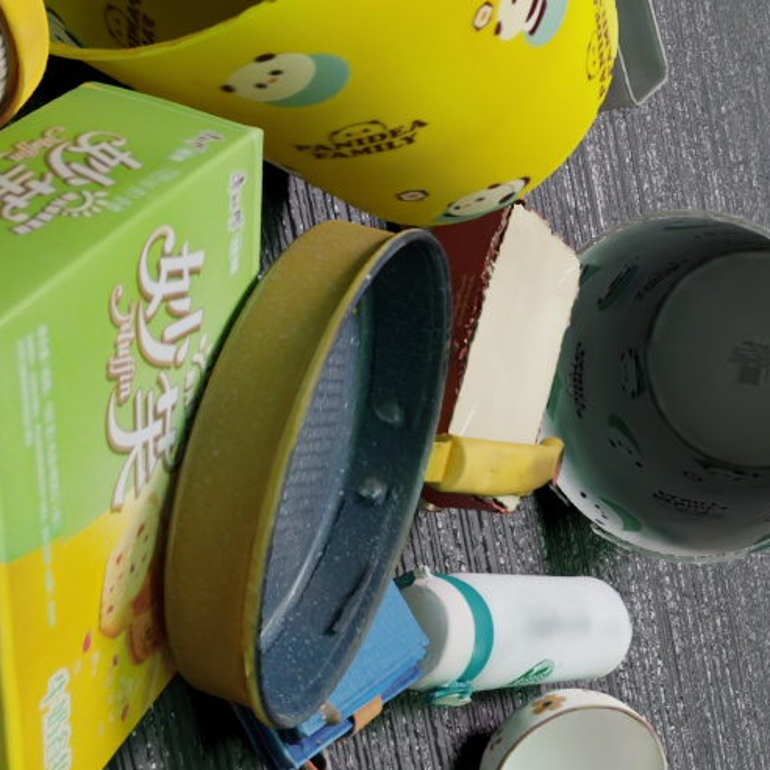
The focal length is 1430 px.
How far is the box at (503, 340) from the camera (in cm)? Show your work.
Edges: (511, 206), (501, 513)
True size parallel to the image plane ≈ 17.3 cm
Size in pixels = √((511 - 501)² + (513 - 206)²) = 307 px
Distance from the camera = focal length × true size / size in pixels = 1430 × 17.3 / 307 = 80.6 cm
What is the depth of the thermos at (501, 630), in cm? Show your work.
Edges: (427, 640), (630, 615)
True size parallel to the image plane ≈ 11.9 cm
Size in pixels = √((630 - 427)² + (640 - 615)²) = 205 px
Distance from the camera = focal length × true size / size in pixels = 1430 × 11.9 / 205 = 83.0 cm
